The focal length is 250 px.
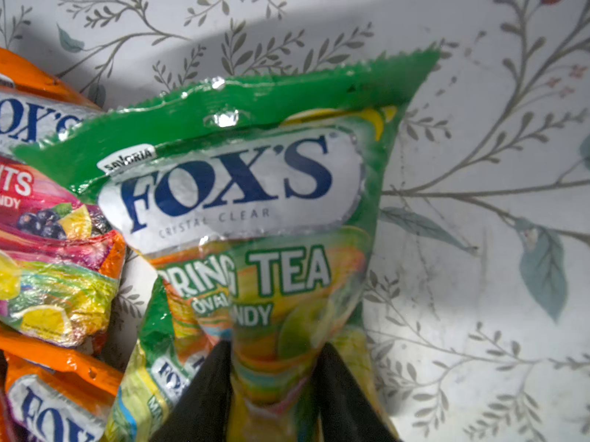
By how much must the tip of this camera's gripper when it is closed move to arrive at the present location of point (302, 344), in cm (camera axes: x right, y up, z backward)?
(1.1, 1.4, 2.1)

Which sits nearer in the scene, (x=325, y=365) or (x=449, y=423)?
(x=325, y=365)

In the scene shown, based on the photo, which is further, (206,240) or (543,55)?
(543,55)

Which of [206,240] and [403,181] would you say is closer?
[206,240]

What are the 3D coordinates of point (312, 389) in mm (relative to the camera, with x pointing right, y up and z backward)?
(5, -49, -79)

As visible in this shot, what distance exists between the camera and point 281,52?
0.122 m

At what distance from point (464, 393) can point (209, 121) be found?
0.491ft

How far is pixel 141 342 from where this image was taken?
0.112m

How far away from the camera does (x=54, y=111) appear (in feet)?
0.376

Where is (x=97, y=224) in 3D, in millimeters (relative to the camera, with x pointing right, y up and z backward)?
(-102, -2, -120)

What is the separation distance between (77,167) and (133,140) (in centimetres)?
2.5

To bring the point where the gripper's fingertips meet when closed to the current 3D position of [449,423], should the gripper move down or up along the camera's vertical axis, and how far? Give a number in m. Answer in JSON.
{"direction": "down", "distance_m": 0.036}

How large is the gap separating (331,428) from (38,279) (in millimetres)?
153

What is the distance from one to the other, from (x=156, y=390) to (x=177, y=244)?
70 millimetres

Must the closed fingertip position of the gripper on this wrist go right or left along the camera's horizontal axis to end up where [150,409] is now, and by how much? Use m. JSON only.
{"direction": "left", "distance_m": 0.051}

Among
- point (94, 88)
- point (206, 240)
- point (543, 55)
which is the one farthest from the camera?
point (94, 88)

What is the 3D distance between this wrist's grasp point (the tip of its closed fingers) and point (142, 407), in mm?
61

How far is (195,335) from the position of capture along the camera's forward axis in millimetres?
104

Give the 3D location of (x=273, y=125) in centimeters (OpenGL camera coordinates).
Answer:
(-0.8, 3.0, -8.1)

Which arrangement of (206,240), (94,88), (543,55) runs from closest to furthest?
1. (206,240)
2. (543,55)
3. (94,88)

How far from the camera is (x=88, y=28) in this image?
14.2cm

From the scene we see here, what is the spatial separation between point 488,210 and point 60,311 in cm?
21.4

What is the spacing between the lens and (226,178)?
74 millimetres

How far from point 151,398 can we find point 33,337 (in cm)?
9.1

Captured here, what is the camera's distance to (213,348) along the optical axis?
0.082 metres

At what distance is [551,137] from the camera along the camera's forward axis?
10.6 cm

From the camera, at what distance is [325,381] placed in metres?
0.077
